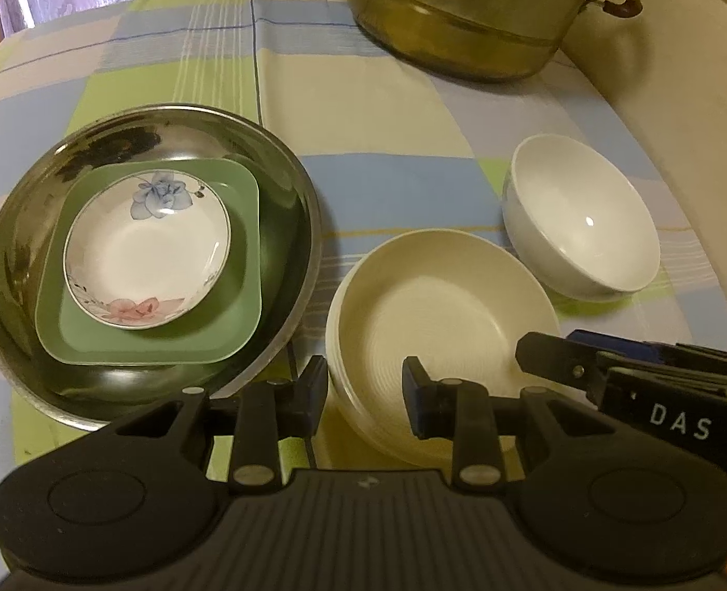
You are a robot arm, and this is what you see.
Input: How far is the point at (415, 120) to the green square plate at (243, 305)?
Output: Roughly 218 millimetres.
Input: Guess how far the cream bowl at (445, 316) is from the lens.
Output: 205 millimetres.
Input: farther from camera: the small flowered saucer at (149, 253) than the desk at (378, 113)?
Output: No.
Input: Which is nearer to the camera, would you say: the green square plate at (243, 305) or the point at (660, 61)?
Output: The nearer one is the green square plate at (243, 305).
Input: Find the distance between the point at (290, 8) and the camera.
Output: About 370 millimetres.
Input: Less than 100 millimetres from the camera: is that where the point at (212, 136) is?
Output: No.
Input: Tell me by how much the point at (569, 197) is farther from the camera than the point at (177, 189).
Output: The point at (569, 197) is 35 millimetres farther back.
